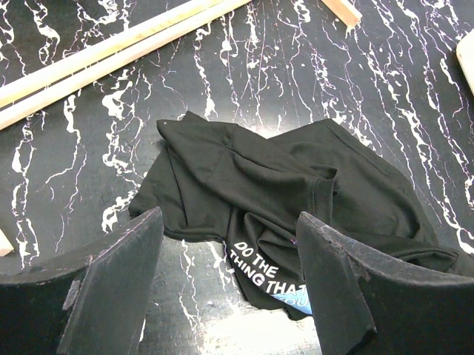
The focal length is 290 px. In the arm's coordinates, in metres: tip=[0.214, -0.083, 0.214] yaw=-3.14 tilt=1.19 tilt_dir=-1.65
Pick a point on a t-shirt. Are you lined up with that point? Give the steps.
T-shirt: at (229, 185)
Where the gripper would land if lowered vertically: (196, 248)
Offset right in the image: about 0.032 m
Offset up in the image: about 0.070 m
Image right, in the arm's axes = (cos(yaw), sin(yaw)) = (cos(-3.14), sin(-3.14)) = (-1.000, -0.002)
Image up, in the arm's axes = (-sin(yaw), cos(yaw)) = (0.002, -1.000)
Move = offset right * image right + offset up * image up = 0.032 * (-1.000, -0.002) + 0.070 * (0.002, -1.000) = (-0.032, -0.070) m
New position = tip + move = (0.214, -0.083) + (-0.032, -0.070) = (0.182, -0.153) m
Length of the move = sqrt((-0.032)^2 + (-0.070)^2) = 0.077 m
Lined up (within 0.02 m)? 0.077 >= 0.02, so no
